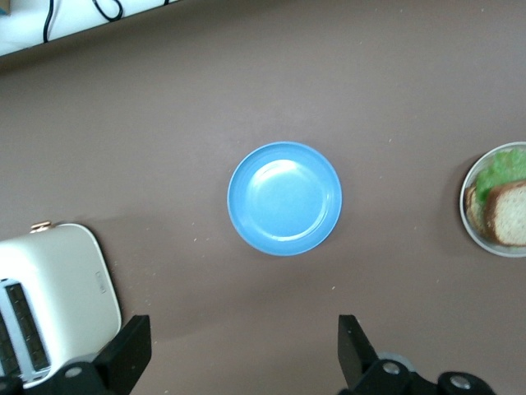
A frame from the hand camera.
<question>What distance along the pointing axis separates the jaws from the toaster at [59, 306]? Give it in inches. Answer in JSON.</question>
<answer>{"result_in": 10.9}</answer>
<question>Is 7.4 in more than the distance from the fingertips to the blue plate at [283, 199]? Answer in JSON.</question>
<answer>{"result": false}</answer>
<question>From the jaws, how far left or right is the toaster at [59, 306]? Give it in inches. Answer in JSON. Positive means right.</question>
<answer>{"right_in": -11.2}</answer>
